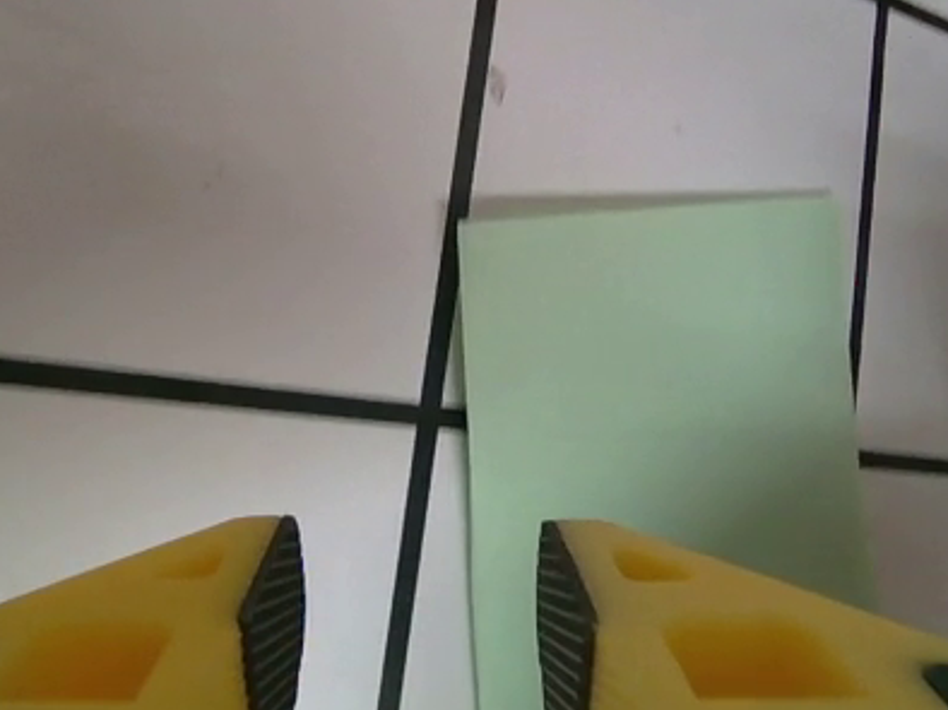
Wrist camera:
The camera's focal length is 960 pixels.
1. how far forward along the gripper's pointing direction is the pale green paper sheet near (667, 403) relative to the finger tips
7.3 cm
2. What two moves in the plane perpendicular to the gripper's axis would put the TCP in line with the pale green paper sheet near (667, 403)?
Right 4.6 cm, down 3.6 cm
